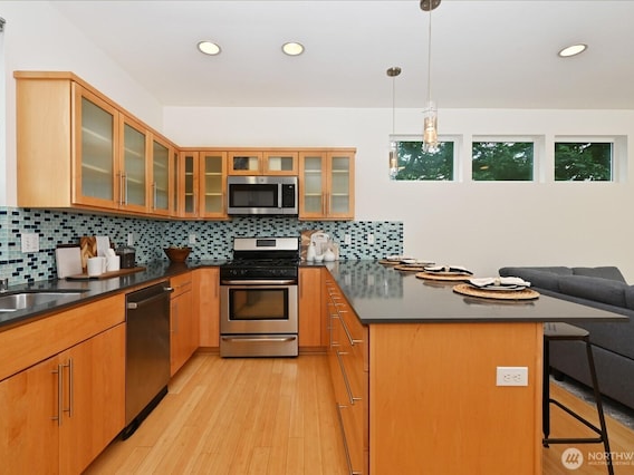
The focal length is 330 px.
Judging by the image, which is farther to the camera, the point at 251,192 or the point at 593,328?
the point at 251,192

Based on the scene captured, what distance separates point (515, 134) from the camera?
394cm

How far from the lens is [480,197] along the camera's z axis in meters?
3.92

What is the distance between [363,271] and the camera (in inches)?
103

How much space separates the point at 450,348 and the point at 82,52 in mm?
3033

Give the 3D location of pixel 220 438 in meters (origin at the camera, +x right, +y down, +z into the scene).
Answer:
(-0.57, 1.18, 1.91)

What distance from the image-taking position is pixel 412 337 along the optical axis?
3.93 ft

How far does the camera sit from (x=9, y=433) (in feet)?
3.64

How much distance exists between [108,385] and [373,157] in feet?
10.7

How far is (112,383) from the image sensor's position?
1700mm

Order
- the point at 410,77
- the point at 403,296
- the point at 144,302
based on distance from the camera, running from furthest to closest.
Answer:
the point at 410,77 > the point at 144,302 > the point at 403,296

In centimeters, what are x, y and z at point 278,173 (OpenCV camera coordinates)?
(-42, -68, 347)

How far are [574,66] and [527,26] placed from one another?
963 mm

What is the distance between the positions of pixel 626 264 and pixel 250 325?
440cm

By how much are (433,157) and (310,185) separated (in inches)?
62.8

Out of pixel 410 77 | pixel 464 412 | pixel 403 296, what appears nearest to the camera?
pixel 464 412

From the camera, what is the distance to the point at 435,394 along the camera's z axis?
1.20 metres

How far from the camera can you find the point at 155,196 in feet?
9.43

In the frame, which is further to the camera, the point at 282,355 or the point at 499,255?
the point at 499,255

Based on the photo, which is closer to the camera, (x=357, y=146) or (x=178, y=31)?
(x=178, y=31)

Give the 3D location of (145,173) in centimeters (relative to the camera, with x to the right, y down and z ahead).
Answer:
(-143, -53, 267)

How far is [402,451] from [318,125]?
3.33 metres

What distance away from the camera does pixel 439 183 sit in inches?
154
